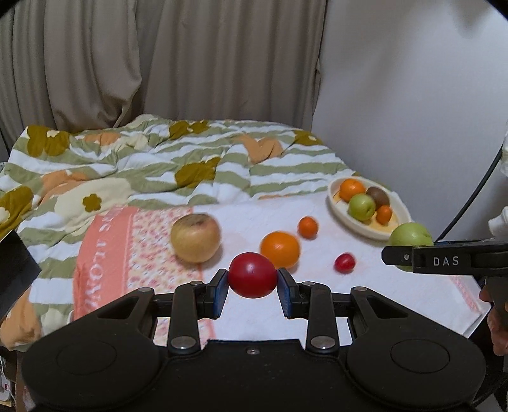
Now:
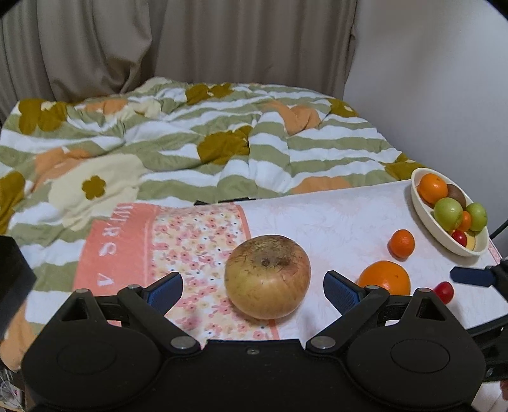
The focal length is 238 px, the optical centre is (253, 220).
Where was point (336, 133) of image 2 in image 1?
[296, 160]
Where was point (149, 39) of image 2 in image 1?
[139, 80]
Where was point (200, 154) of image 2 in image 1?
[177, 180]
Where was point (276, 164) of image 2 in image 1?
[235, 185]
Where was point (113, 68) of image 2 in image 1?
[108, 104]
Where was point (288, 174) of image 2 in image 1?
[247, 194]
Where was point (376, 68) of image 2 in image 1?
[338, 98]
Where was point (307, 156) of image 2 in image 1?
[266, 180]
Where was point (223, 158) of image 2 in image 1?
[195, 183]
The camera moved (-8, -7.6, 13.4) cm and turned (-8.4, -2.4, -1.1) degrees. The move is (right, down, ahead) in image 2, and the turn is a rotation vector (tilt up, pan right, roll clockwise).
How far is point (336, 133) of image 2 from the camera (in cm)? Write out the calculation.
Same point in image 1: (296, 160)
Lens distortion: too large to triangulate
Depth by eye ≈ 83.6 cm
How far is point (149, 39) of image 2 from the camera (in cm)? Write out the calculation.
Same point in image 1: (139, 80)
Lens distortion: too large to triangulate
Depth by eye ≈ 76.4 cm
